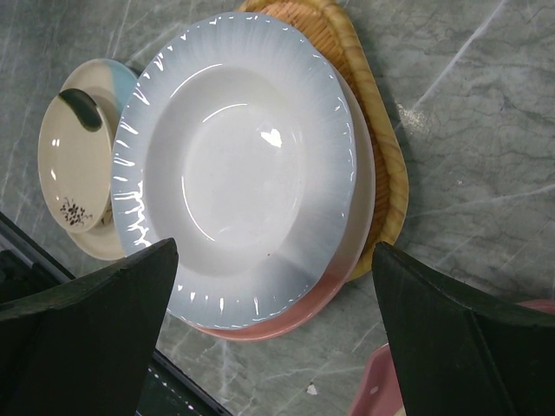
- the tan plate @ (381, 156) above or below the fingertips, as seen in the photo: above
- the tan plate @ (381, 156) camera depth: 7 inches
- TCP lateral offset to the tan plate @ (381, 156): right: 2 inches
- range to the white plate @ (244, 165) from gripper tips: 3 inches
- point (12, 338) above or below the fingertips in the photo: below
